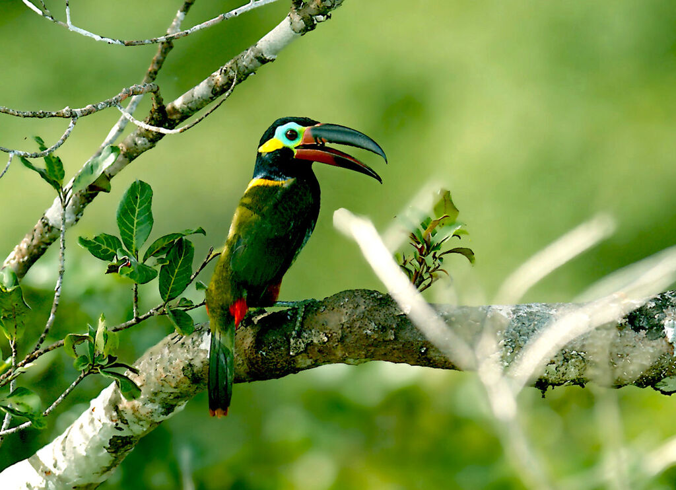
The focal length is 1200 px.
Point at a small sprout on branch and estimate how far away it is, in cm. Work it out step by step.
Pixel: (433, 243)
Edge pixels: (414, 285), (449, 192)
Size in pixels = sqrt((449 - 414)^2 + (285 - 192)^2) = 99 px
Real size: about 7.8 cm
Depth = focal length * real size / size in pixels = 1200 * 7.8 / 99 = 94.5 cm
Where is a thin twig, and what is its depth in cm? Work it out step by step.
Pixel: (59, 277)
Edge pixels: (36, 350), (62, 191)
Size in pixels = sqrt((62 - 36)^2 + (350 - 191)^2) = 161 px
Real size: about 12.5 cm
Depth = focal length * real size / size in pixels = 1200 * 12.5 / 161 = 93.2 cm
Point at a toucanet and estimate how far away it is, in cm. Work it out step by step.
Pixel: (271, 231)
Edge pixels: (210, 411), (319, 123)
Size in pixels = sqrt((319 - 210)^2 + (411 - 123)^2) = 308 px
Real size: about 28.1 cm
Depth = focal length * real size / size in pixels = 1200 * 28.1 / 308 = 109.5 cm
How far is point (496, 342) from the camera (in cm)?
90.8
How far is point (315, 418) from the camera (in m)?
1.293
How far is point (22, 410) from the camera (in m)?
0.905
